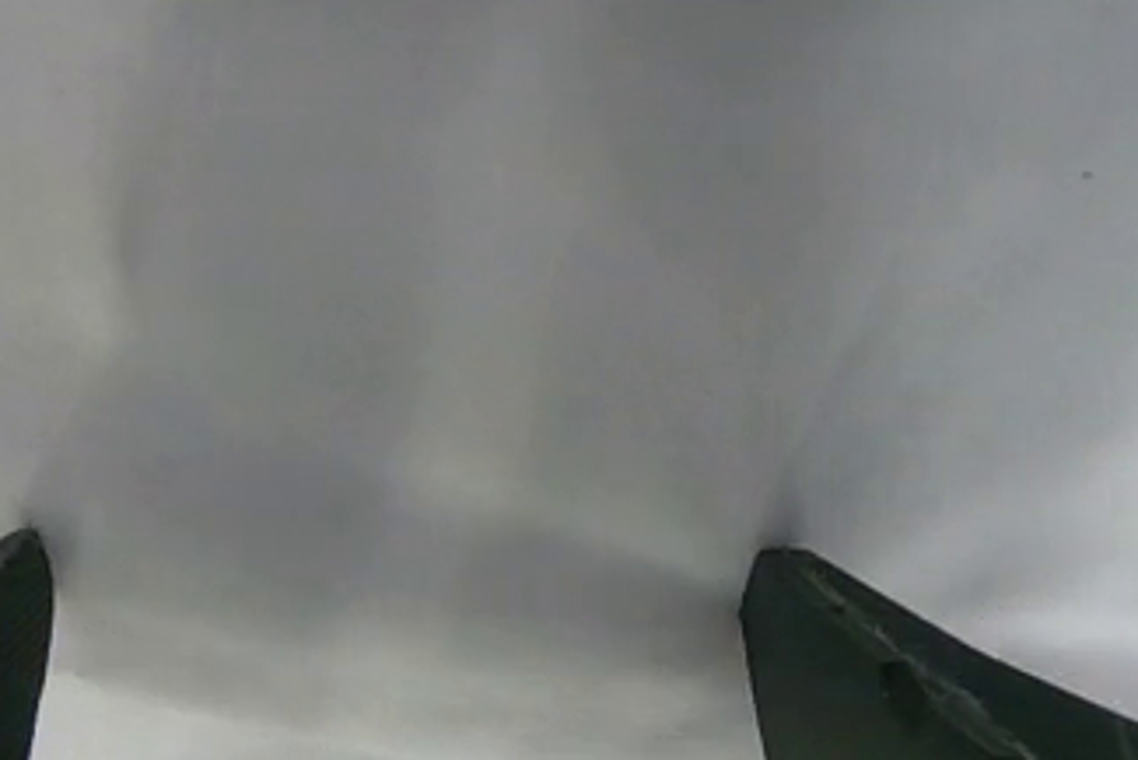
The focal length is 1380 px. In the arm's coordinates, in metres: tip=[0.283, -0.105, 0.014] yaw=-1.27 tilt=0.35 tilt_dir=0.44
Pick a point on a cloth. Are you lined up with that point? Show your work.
Cloth: pixel (449, 99)
Going straight down, the gripper lands at: (412, 547)
Gap right in the image ≈ 0.003 m
Gap up in the image ≈ 0.051 m
Image right, in the arm's axes = (cos(yaw), sin(yaw)) = (cos(-1.27), sin(-1.27)) = (0.296, -0.955)
Image up, in the arm's axes = (-sin(yaw), cos(yaw)) = (0.955, 0.296)
Move = gap right * image right + gap up * image up = 0.003 * (0.296, -0.955) + 0.051 * (0.955, 0.296) = (0.050, 0.012) m
Target = tip + move = (0.283, -0.105) + (0.050, 0.012) = (0.333, -0.093) m
Distance to move = sqrt(0.050^2 + 0.012^2) = 0.051 m
Lined up (within 0.02 m)? 0.051 >= 0.02, so no
